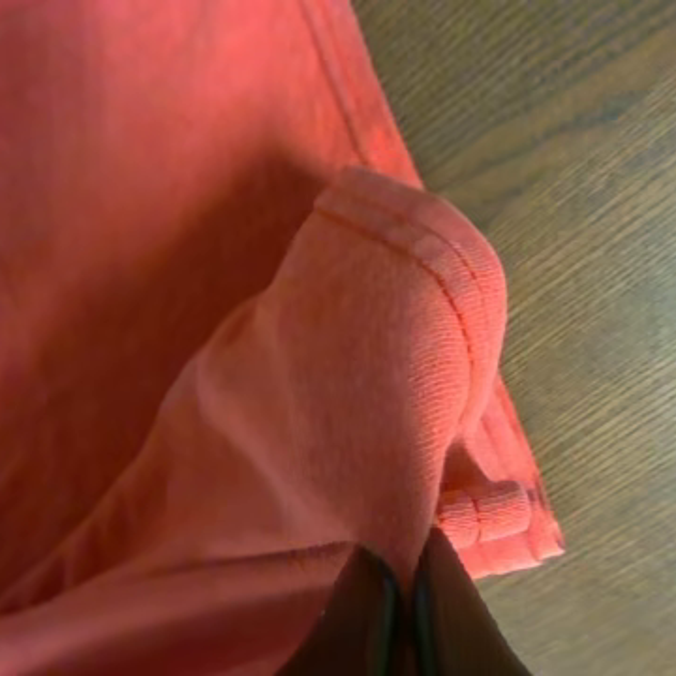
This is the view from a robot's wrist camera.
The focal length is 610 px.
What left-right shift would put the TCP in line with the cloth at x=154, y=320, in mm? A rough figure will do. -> 86 left
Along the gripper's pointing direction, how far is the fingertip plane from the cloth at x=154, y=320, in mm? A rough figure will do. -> 121
